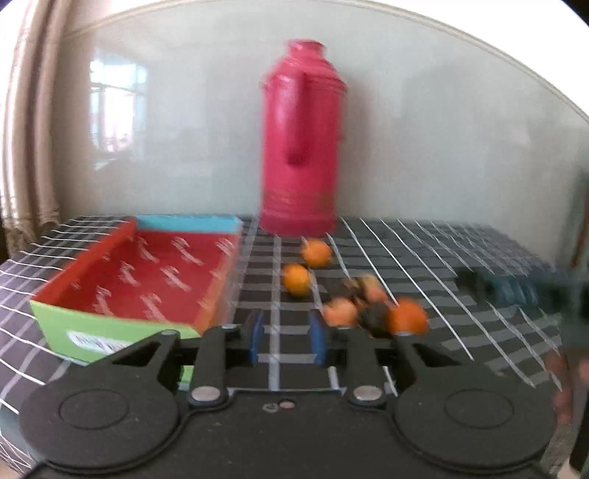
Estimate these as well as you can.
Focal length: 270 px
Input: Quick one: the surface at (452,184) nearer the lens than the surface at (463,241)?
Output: nope
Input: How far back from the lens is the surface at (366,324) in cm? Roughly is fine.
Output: 23 cm
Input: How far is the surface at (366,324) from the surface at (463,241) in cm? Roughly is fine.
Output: 43 cm
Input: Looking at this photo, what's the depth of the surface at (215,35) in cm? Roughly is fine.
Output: 46 cm
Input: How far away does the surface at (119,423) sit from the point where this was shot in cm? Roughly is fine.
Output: 4 cm
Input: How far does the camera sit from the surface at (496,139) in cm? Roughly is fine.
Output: 55 cm
